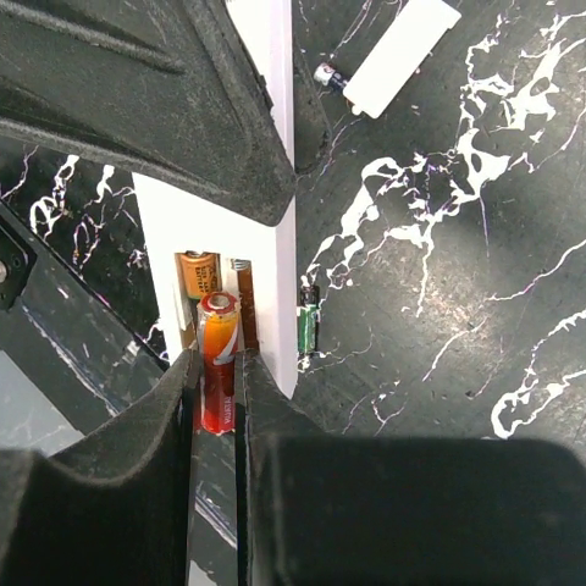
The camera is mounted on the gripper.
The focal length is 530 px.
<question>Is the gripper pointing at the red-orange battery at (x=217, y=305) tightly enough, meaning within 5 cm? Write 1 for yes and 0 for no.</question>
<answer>1</answer>
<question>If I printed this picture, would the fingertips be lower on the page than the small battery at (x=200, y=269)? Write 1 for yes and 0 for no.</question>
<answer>1</answer>
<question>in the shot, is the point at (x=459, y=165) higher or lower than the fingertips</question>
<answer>higher</answer>
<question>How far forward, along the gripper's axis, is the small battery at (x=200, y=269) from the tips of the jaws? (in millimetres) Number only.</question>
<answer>9</answer>
